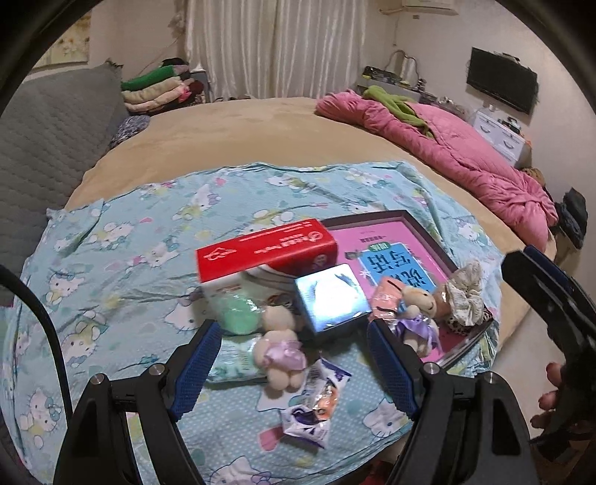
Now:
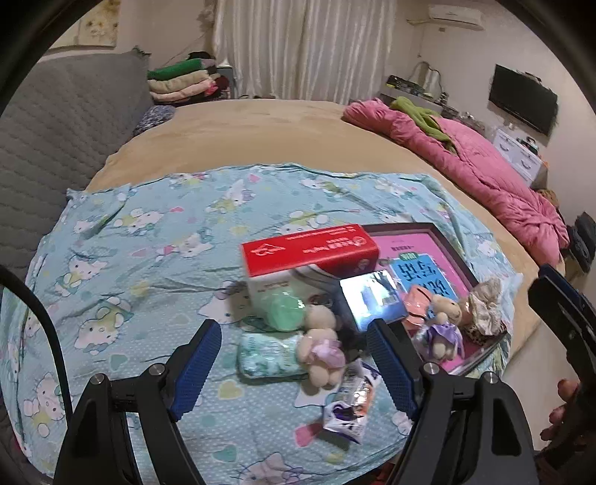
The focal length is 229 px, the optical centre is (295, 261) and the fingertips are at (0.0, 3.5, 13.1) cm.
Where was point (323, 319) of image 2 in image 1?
[280, 320]
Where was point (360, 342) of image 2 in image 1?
[326, 342]
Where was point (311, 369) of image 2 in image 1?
[270, 373]
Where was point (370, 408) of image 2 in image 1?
[335, 411]
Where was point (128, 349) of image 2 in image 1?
[103, 360]
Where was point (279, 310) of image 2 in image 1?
[232, 314]
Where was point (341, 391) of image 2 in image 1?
[303, 394]
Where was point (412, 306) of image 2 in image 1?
[380, 300]
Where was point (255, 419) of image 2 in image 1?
[219, 423]
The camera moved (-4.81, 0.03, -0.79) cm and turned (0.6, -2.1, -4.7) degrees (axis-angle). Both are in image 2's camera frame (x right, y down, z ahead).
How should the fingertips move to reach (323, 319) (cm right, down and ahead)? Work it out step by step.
In image 1: (280, 320)
Lens distortion: small
Corrected for the turn = (280, 320) rotated by (-0.6, 2.1, 4.7) degrees = (283, 321)
Disparity in x = 283 − 323 = -40 px
Pixels from centre = 283 − 295 = -12 px
Depth = (focal length × move right − pixels from centre × move ahead) ÷ disparity = (229 × (-4.81) − (-12) × (-0.79)) ÷ (-40) = (-1101.49 − 9.48) ÷ (-40) = -1110.97 ÷ (-40) = 27.8 cm
Right of the camera ≈ 3.4 cm
Down from the camera ≈ 7.2 cm
From the fingertips = (right, down, depth) − fingertips = (3.4, 7.2, 27.8) − (0.0, 3.5, 13.1) = (3.4, 3.7, 14.7) cm
Would closing now pinch that exact spot? no
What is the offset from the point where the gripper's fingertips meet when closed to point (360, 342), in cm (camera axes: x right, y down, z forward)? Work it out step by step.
In image 1: (326, 342)
Lens distortion: too large to triangulate
Depth ≈ 28.6 cm
Right of the camera ≈ 8.6 cm
Down from the camera ≈ 10.9 cm
From the fingertips = (right, down, depth) − fingertips = (8.6, 10.9, 28.6) − (0.0, 3.5, 13.1) = (8.6, 7.4, 15.5) cm
Would closing now pinch that exact spot? no
